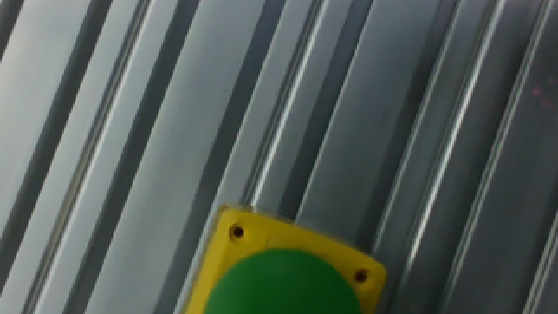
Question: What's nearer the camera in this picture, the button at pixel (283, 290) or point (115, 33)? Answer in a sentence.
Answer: The nearer to the camera, of the button at pixel (283, 290) and point (115, 33), is the button at pixel (283, 290).

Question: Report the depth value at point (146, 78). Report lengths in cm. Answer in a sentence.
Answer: From where the picture was taken, point (146, 78) is about 37.1cm away.

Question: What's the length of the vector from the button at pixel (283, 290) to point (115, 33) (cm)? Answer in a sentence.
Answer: Point (115, 33) lies at a distance from the button at pixel (283, 290) of about 15.9cm.

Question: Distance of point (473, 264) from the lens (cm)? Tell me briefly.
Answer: Along the camera's viewing axis, point (473, 264) is 38.4cm out.

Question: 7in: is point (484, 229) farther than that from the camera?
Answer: Yes.

